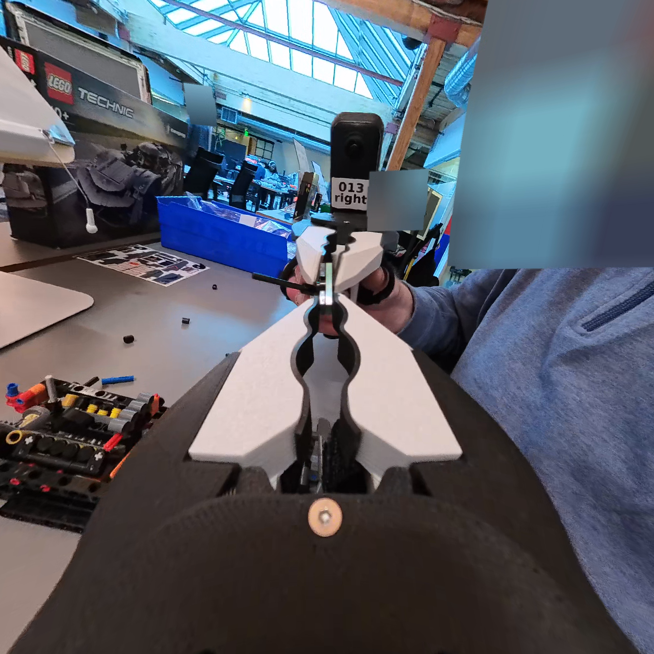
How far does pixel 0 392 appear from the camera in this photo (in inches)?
8.52

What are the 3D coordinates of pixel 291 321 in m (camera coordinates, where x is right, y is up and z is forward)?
(-0.014, 0.002, 0.112)

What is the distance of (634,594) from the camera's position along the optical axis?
0.148m

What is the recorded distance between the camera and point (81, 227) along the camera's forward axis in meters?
0.484

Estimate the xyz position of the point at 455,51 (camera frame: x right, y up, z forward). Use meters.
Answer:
(1.581, 3.400, 3.383)

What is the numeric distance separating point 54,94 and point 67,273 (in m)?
0.245

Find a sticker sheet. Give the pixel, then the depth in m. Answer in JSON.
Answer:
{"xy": [141, 263], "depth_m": 0.506}

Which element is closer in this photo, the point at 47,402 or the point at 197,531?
the point at 197,531

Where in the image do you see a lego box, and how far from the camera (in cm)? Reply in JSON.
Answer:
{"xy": [88, 141], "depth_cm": 44.9}

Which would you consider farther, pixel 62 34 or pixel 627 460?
pixel 62 34

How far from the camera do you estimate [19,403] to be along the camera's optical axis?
192 mm

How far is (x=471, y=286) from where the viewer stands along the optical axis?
389mm

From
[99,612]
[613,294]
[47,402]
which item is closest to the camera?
[99,612]

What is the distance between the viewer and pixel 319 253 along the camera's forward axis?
17.1 cm

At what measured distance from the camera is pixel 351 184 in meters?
0.260

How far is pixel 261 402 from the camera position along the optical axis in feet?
0.250

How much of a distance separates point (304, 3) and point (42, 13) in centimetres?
638.6

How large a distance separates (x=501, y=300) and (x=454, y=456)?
30.3 centimetres

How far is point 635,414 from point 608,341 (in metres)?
0.054
